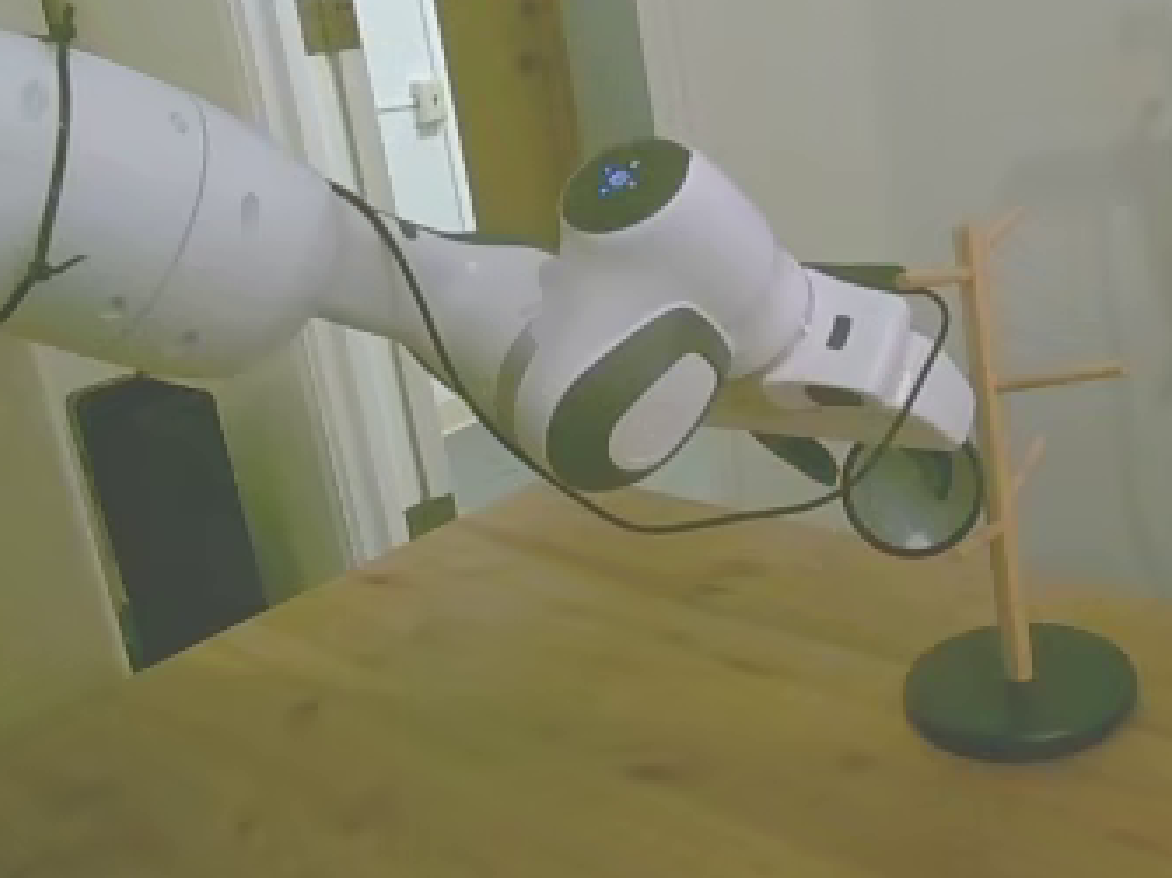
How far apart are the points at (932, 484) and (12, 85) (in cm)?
59.0
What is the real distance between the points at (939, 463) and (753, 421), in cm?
12.4
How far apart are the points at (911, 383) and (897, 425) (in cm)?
4.4
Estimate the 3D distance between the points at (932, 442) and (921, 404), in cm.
4.8
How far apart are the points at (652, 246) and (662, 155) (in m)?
0.050
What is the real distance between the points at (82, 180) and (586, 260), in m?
0.253
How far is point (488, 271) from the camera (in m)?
0.739
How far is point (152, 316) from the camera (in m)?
0.500
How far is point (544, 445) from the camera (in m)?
0.680
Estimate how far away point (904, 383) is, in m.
0.763
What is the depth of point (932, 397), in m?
0.771
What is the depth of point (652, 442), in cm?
69.2
